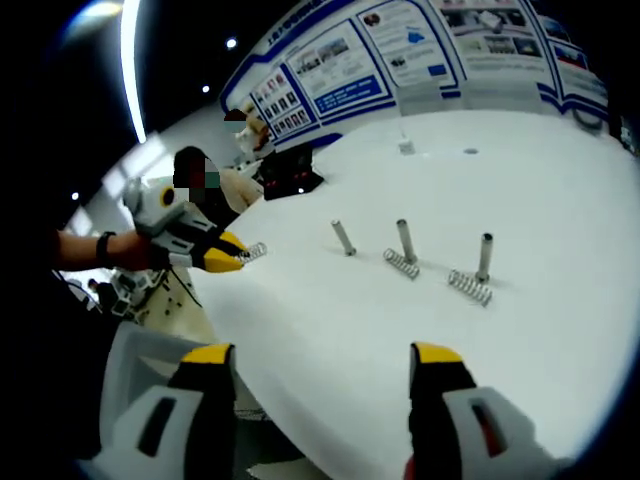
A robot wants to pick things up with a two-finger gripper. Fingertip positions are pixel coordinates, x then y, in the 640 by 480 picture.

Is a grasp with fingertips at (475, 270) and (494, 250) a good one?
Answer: Yes

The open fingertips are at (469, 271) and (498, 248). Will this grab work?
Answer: Yes

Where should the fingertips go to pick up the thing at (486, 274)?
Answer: [[480, 242], [490, 282]]

